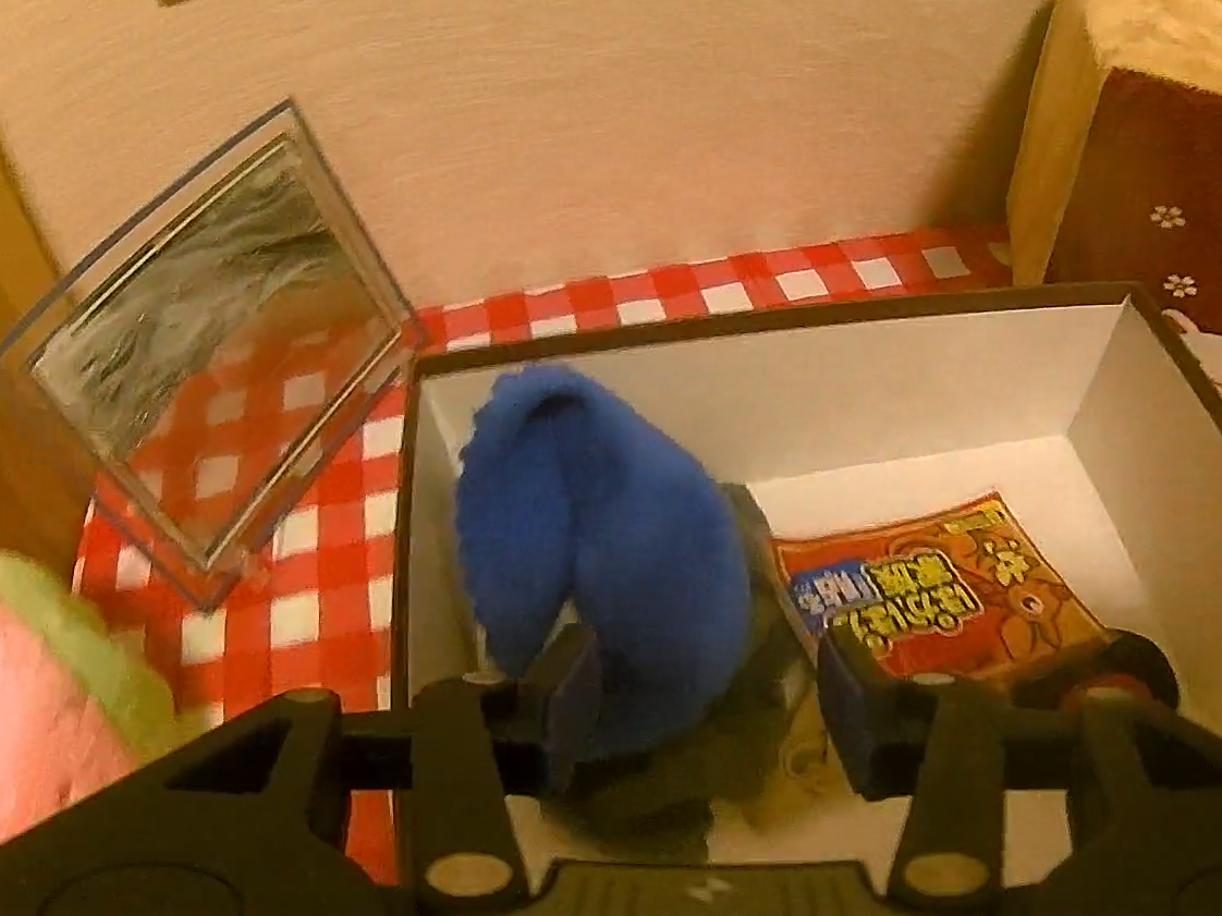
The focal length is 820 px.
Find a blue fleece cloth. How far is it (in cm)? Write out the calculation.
Location: (602, 559)
Edge pixels: (471, 432), (721, 695)
Size in pixels = √((721 - 471)² + (695 - 432)²) = 363 px
Real size ≈ 14.0 cm
Depth = focal length · real size / size in pixels = 820 · 14.0 / 363 = 31.6 cm
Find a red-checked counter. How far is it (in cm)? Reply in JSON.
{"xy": [296, 538], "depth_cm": 39.5}
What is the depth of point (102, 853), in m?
0.051
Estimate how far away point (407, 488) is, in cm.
28.4
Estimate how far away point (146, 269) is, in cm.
31.0
